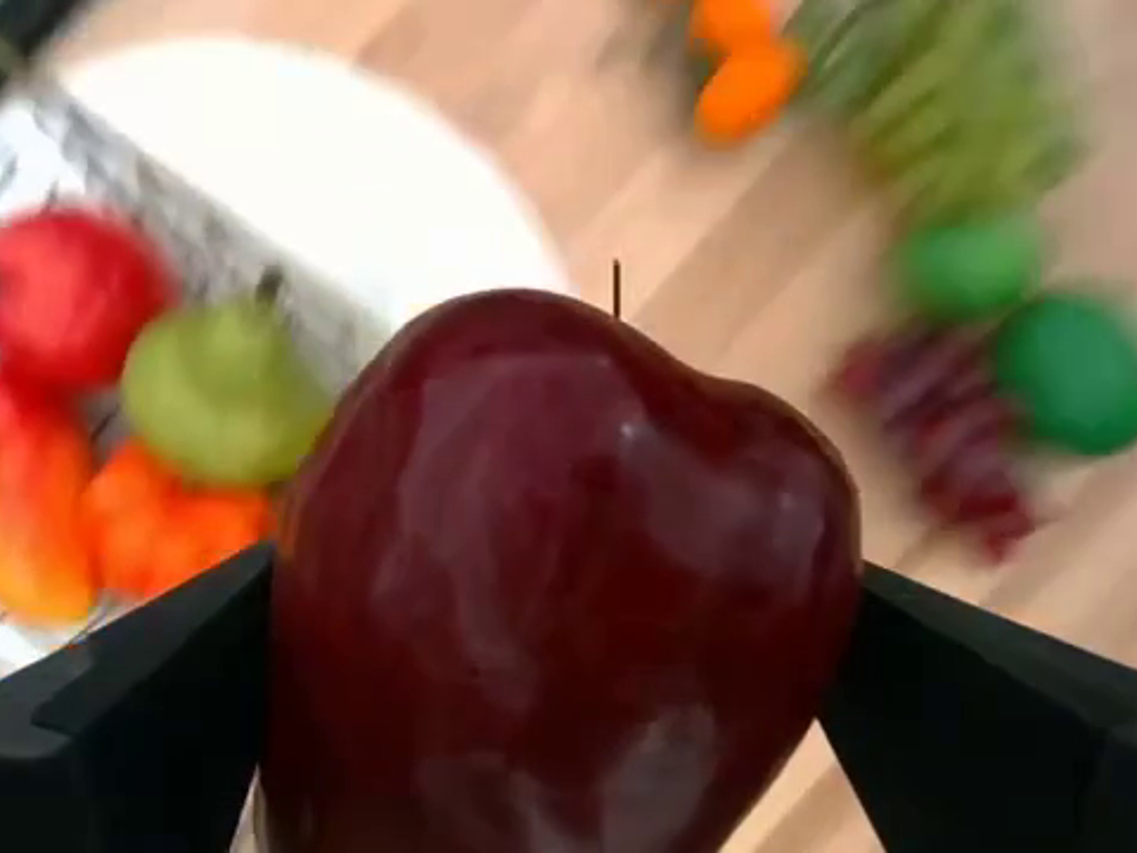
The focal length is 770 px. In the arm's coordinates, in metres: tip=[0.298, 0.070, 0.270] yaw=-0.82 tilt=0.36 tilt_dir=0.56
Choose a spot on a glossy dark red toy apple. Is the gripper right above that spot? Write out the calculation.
Glossy dark red toy apple: pixel (569, 576)
Going straight down, the gripper lands at: (543, 567)
Offset right in the image ≈ -0.004 m
Offset up in the image ≈ 0.006 m
Image right, in the arm's axes = (cos(yaw), sin(yaw)) = (cos(-0.82), sin(-0.82)) = (0.682, -0.731)
Image up, in the arm's axes = (-sin(yaw), cos(yaw)) = (0.731, 0.682)
Move = offset right × image right + offset up × image up = -0.004 × (0.682, -0.731) + 0.006 × (0.731, 0.682) = (0.002, 0.007) m
Target = tip + move = (0.298, 0.070) + (0.002, 0.007) = (0.300, 0.077) m
Distance to move = √(0.002² + 0.007²) = 0.007 m
Lined up (within 0.02 m)? 0.007 < 0.02, so yes
